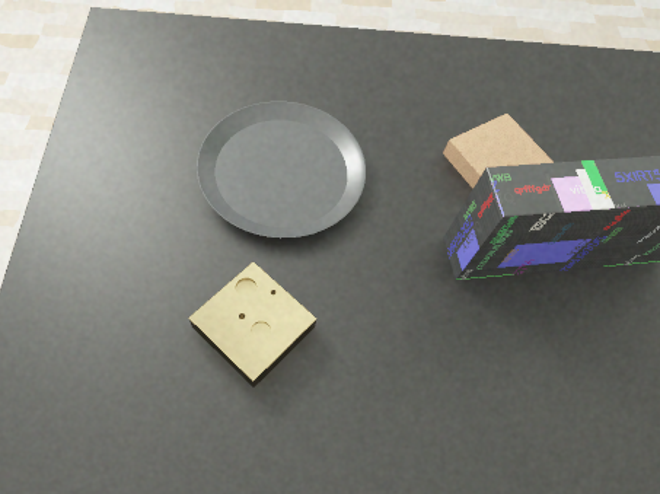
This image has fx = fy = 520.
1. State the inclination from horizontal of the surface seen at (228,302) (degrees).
0°
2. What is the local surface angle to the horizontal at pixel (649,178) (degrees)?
0°
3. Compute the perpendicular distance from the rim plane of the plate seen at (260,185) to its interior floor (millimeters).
11mm
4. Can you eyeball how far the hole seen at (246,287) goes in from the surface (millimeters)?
6mm
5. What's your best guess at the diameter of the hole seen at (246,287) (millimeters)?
21mm
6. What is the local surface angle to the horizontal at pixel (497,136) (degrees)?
0°
